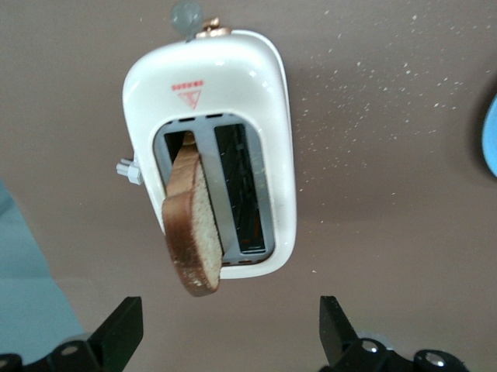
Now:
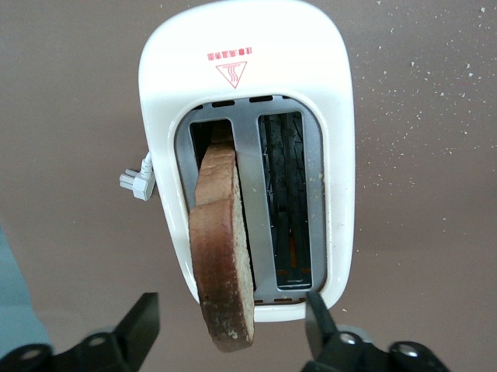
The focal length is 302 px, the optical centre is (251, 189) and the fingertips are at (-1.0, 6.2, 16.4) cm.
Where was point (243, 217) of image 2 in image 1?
[209, 201]
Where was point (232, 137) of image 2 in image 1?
[196, 143]
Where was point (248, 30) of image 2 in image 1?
[201, 67]
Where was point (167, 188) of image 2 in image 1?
[150, 181]
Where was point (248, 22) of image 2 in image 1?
[199, 62]
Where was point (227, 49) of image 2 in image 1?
[185, 82]
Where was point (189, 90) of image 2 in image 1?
[160, 111]
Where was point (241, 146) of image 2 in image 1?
[203, 149]
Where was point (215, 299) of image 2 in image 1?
[182, 259]
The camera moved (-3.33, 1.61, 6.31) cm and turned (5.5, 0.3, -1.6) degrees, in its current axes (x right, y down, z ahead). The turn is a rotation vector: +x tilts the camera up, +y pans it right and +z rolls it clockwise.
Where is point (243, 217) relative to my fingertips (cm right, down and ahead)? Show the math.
In image 1: (209, 201)
Lens distortion: small
Without the rotation = (209, 201) rotated by (-5.5, -0.3, 1.6) degrees = (206, 229)
Disparity in x = 206 - 243 = -37 px
Pixels from centre = 206 - 251 = -45 px
Depth = (focal length * move right - pixels from centre * move ahead) / disparity = (302 * (-3.33) - (-45) * 6.31) / (-37) = (-1005.66 - (-283.95)) / (-37) = -721.71 / (-37) = 19.5 cm
Right of the camera = (x - centre x) * depth / focal length = (243 - 251) * 19.5 / 302 = -0.5 cm
Down from the camera = (y - centre y) * depth / focal length = (217 - 189) * 19.5 / 302 = 1.8 cm
From the fingertips = (right, down, depth) - fingertips = (-0.5, 1.8, 19.5) - (-1.0, 6.2, 16.4) = (0.5, -4.4, 3.1) cm
Between the fingers? no
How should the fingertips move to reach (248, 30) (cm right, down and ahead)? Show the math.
In image 1: (201, 67)
Lens distortion: small
Without the rotation = (201, 67) rotated by (-5.5, -0.3, 1.6) degrees = (204, 98)
Disparity in y = 98 - 30 = 68 px
Pixels from centre = 98 - 189 = -91 px
Depth = (focal length * move down - pixels from centre * move ahead) / disparity = (302 * 1.61 - (-91) * 6.31) / 68 = (486.22 - (-574.21)) / 68 = 1060.43 / 68 = 15.6 cm
Right of the camera = (x - centre x) * depth / focal length = (248 - 251) * 15.6 / 302 = -0.2 cm
Down from the camera = (y - centre y) * depth / focal length = (30 - 189) * 15.6 / 302 = -8.2 cm
From the fingertips = (right, down, depth) - fingertips = (-0.2, -8.2, 15.6) - (-1.0, 6.2, 16.4) = (0.8, -14.4, -0.8) cm
Between the fingers? no
